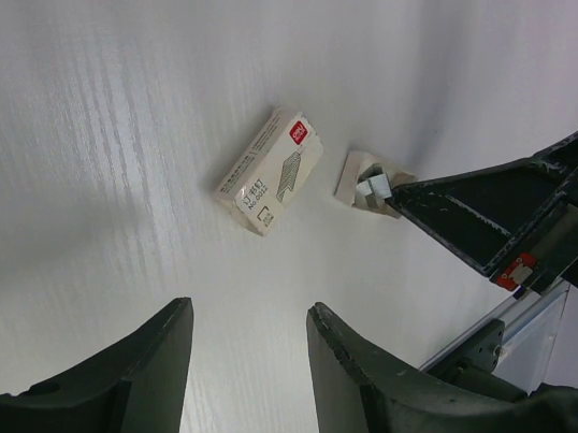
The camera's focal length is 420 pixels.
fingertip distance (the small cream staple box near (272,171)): 7.3 centimetres
